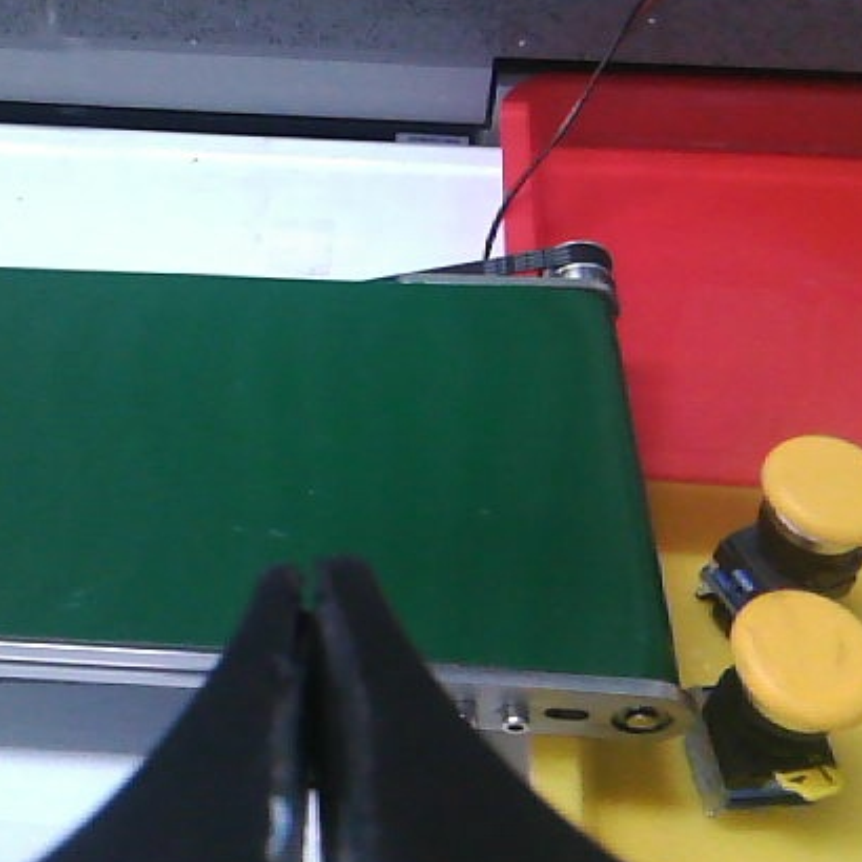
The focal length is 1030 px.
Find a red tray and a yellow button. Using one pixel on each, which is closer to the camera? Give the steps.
Red tray: pixel (793, 226), depth ≈ 49.4 cm
Yellow button: pixel (808, 659), depth ≈ 26.5 cm
Depths: 26.5 < 49.4
Answer: yellow button
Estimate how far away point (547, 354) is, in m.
0.35
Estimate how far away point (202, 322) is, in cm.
36.3
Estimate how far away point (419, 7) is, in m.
0.48
